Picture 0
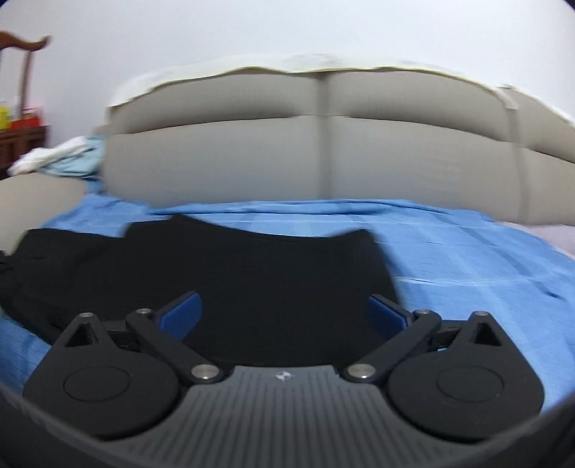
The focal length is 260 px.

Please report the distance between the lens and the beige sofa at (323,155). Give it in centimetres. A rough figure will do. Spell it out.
Sixty-two centimetres

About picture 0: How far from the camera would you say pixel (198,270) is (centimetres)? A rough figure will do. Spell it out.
Twenty-seven centimetres

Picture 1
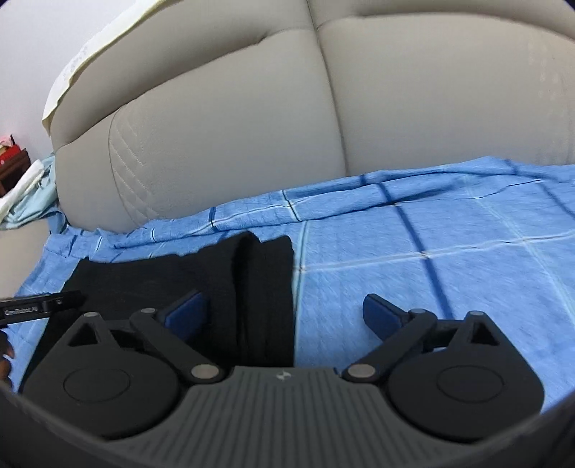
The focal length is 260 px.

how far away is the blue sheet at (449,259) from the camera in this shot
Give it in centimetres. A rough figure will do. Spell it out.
Seventeen centimetres

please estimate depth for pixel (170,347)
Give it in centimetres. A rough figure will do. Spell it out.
Seven centimetres

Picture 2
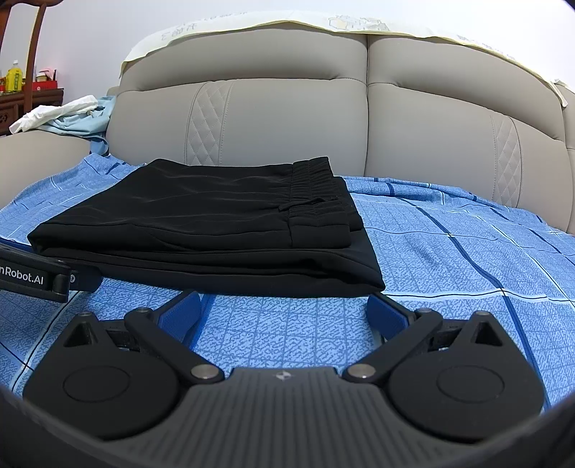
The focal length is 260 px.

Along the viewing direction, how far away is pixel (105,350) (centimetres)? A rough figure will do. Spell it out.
Six centimetres

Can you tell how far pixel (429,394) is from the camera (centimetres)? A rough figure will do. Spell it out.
Four centimetres

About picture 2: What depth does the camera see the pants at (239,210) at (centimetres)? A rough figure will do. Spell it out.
Twenty-three centimetres

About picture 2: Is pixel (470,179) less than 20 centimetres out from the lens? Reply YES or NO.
NO

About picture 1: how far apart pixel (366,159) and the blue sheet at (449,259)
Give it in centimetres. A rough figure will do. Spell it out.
Nineteen centimetres

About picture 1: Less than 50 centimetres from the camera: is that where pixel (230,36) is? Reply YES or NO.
YES

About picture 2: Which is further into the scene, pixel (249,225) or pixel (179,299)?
Pixel (249,225)

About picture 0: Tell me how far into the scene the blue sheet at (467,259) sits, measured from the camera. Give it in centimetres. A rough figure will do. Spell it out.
Thirty centimetres

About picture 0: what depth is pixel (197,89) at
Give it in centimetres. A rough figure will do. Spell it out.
Sixty-two centimetres

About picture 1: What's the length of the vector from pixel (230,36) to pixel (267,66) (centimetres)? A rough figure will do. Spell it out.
Eight centimetres

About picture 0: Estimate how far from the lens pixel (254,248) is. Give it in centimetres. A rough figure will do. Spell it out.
Thirty centimetres

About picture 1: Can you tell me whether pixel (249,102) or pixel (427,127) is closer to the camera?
Pixel (427,127)

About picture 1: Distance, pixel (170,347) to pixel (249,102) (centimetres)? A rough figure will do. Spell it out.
Thirty-two centimetres

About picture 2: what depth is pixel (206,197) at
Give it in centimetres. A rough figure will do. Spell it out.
Twenty-four centimetres

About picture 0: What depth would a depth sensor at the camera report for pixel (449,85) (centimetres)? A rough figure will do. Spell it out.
Fifty-five centimetres

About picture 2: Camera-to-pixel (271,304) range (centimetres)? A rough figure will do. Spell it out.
Fifteen centimetres

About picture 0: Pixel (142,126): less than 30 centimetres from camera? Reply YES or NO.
NO

